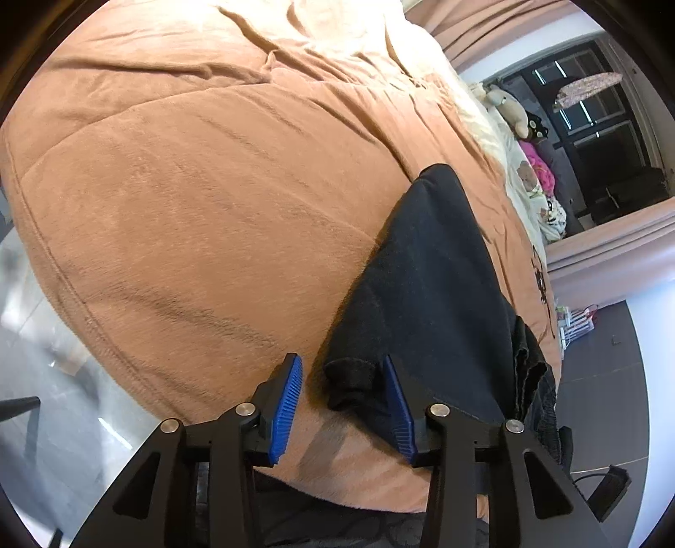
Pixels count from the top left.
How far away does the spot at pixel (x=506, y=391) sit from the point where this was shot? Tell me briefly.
Roughly 7.7 in from the viewpoint.

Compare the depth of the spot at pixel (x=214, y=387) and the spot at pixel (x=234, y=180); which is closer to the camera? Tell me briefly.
The nearer one is the spot at pixel (x=214, y=387).

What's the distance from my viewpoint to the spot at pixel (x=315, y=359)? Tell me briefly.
Roughly 4.8 in from the viewpoint.

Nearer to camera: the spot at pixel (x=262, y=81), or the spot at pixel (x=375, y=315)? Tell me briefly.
That would be the spot at pixel (x=375, y=315).

